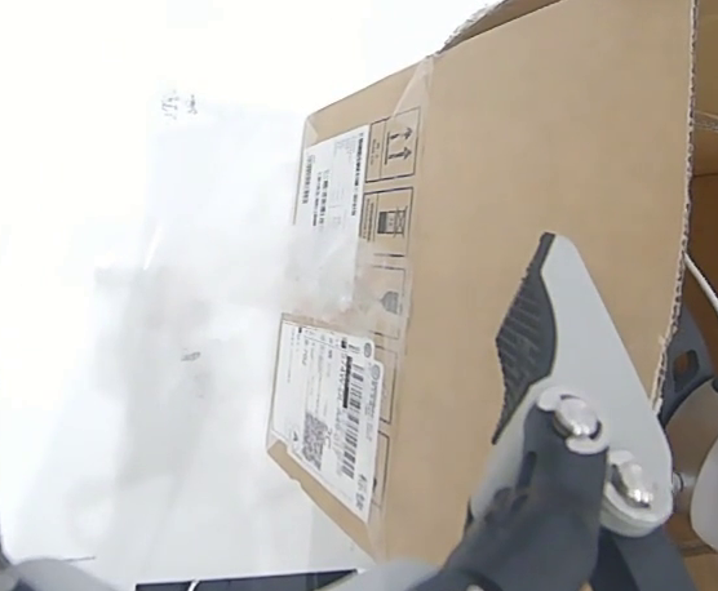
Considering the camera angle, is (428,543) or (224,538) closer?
(428,543)

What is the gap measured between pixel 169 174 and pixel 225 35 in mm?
104

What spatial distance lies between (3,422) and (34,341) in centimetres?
5.3

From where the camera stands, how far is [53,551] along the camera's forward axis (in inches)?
14.82

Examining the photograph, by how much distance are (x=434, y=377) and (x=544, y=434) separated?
16.2 cm

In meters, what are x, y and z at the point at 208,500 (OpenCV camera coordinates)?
(-0.100, 0.137, 0.420)

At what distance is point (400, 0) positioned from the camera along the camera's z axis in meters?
0.453

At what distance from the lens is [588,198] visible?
211 millimetres

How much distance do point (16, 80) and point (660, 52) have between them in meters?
0.335

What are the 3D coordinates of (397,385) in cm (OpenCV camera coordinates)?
(1.5, 3.8, 27.8)

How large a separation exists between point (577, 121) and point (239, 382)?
0.283 m

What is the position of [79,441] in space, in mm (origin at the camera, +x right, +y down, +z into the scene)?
(-175, 95, 377)

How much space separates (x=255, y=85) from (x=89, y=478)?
28.1 cm

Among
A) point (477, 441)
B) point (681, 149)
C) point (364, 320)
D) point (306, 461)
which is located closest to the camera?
point (681, 149)

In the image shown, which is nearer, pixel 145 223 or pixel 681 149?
pixel 681 149

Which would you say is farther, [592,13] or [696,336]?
[696,336]

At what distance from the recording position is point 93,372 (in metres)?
0.376

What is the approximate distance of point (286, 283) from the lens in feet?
1.408

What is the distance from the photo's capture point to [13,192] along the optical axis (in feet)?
1.122

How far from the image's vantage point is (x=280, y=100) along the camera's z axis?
41.7cm

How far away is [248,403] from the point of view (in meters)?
0.427

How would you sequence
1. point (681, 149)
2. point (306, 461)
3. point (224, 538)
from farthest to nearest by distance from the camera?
1. point (224, 538)
2. point (306, 461)
3. point (681, 149)

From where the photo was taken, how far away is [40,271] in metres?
0.355
